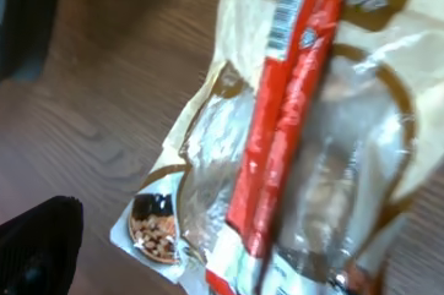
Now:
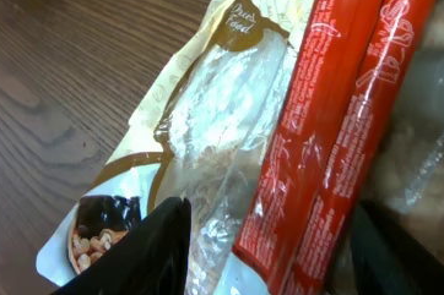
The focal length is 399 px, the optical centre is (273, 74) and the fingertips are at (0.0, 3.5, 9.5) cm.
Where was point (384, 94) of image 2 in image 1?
[292, 130]
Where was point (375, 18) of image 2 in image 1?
[285, 90]
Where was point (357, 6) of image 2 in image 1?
[278, 82]
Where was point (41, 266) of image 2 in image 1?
[113, 237]
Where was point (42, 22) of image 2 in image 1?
[95, 72]
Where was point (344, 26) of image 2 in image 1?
[271, 92]
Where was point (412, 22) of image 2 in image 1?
[304, 91]
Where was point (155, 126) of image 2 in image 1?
[179, 148]
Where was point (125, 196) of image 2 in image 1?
[162, 193]
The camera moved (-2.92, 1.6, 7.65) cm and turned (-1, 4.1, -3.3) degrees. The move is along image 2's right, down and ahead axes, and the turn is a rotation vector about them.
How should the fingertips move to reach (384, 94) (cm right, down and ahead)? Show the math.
Match in image 1: (292, 130)
Lens distortion: small
Without the rotation = (292, 130) rotated by (1, -4.1, 3.3) degrees = (260, 123)
Disparity in x = 260 - 384 = -124 px
Pixels from centre = 260 - 273 = -13 px
Depth = (focal length · move right - pixels from centre · move ahead) / disparity = (399 · (-2.92) - (-13) · 7.65) / (-124) = (-1165.08 - (-99.45)) / (-124) = -1065.63 / (-124) = 8.6 cm
Right of the camera = (x - centre x) · depth / focal length = (384 - 273) · 8.6 / 399 = 2.4 cm
Down from the camera = (y - centre y) · depth / focal length = (94 - 74) · 8.6 / 399 = 0.4 cm
From the fingertips = (right, down, depth) - fingertips = (2.4, 0.4, 8.6) - (0.0, 3.5, 9.5) = (2.4, -3.1, -0.9) cm
If I closed now, would that point be between the fingertips? no
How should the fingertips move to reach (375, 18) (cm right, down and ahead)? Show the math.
Match in image 1: (285, 90)
Lens distortion: small
Without the rotation = (285, 90) rotated by (1, -4.1, 3.3) degrees = (256, 83)
Disparity in x = 256 - 375 = -119 px
Pixels from centre = 256 - 273 = -17 px
Depth = (focal length · move right - pixels from centre · move ahead) / disparity = (399 · (-2.92) - (-17) · 7.65) / (-119) = (-1165.08 - (-130.05)) / (-119) = -1035.03 / (-119) = 8.7 cm
Right of the camera = (x - centre x) · depth / focal length = (375 - 273) · 8.7 / 399 = 2.2 cm
Down from the camera = (y - centre y) · depth / focal length = (18 - 74) · 8.7 / 399 = -1.2 cm
From the fingertips = (right, down, depth) - fingertips = (2.2, -1.2, 8.7) - (0.0, 3.5, 9.5) = (2.2, -4.7, -0.8) cm
If I closed now, would that point be between the fingertips? no
